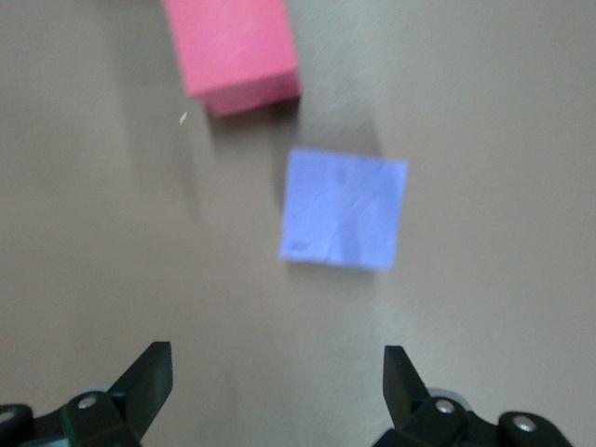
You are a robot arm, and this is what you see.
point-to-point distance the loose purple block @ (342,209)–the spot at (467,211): 0.108 m
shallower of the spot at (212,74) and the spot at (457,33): The spot at (212,74)
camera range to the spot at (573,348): 0.258 m
